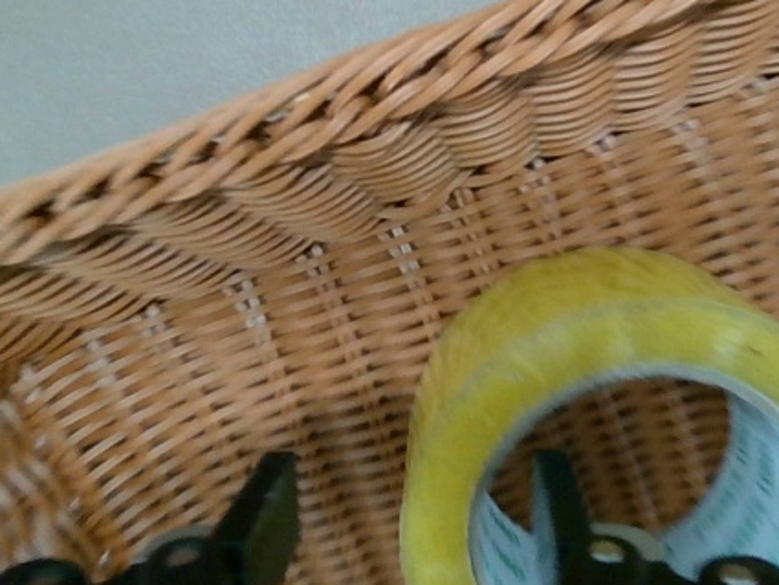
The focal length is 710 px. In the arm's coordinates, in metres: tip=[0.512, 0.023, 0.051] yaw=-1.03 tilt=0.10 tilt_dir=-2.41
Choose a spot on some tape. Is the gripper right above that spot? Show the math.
Tape: at (581, 321)
Spot straight below the gripper: (413, 487)
Offset right in the picture ~ 0.036 m
Offset up in the picture ~ 0.043 m
Picture right, in the arm's axes = (cos(yaw), sin(yaw)) = (cos(-1.03), sin(-1.03)) = (0.515, -0.857)
Picture up, in the arm's axes = (-sin(yaw), cos(yaw)) = (0.857, 0.515)
Move = offset right * picture right + offset up * picture up = 0.036 * (0.515, -0.857) + 0.043 * (0.857, 0.515) = (0.055, -0.009) m
Goal = tip + move = (0.512, 0.023) + (0.055, -0.009) = (0.567, 0.014) m
Distance to move = sqrt(0.055**2 + (-0.009)**2) = 0.056 m
Lined up (within 0.02 m)? 0.056 >= 0.02, so no
